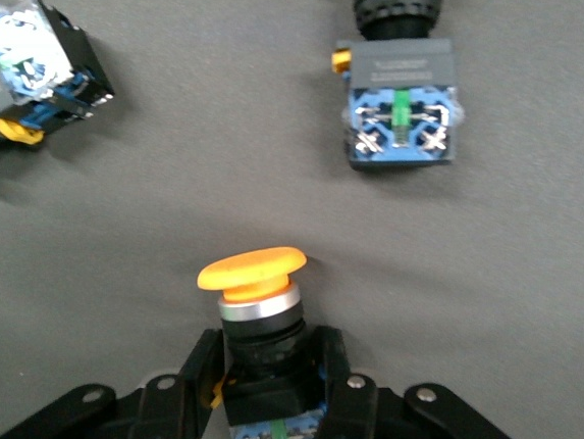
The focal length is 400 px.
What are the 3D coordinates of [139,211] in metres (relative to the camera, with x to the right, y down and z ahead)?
(-0.066, -0.003, 0.168)

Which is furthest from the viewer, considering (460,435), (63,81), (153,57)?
(153,57)

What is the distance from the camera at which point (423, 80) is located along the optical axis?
0.127 meters

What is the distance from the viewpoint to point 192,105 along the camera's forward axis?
0.163 m

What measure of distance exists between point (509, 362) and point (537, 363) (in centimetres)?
1.1

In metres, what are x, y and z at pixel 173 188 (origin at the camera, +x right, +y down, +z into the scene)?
(-0.050, -0.013, 0.166)

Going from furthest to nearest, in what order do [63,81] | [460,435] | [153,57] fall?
1. [153,57]
2. [63,81]
3. [460,435]

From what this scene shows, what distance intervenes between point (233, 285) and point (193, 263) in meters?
0.041

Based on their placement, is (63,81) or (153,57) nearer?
(63,81)

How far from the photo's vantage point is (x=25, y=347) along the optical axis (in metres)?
0.178

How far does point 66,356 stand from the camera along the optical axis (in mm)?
176

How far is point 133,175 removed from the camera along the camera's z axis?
16.8 centimetres

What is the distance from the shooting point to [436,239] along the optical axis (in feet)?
0.513

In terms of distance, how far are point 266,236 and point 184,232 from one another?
35 mm

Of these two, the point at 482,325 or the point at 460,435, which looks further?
the point at 482,325

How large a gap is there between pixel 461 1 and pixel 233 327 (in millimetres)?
148

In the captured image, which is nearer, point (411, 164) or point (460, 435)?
point (460, 435)

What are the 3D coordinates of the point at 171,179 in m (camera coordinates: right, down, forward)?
(-0.051, -0.017, 0.166)

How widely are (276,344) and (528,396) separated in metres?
0.105

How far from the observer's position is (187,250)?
0.167m

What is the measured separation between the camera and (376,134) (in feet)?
0.433

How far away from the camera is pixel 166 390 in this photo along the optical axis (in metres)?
0.113

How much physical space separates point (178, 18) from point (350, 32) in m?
0.071
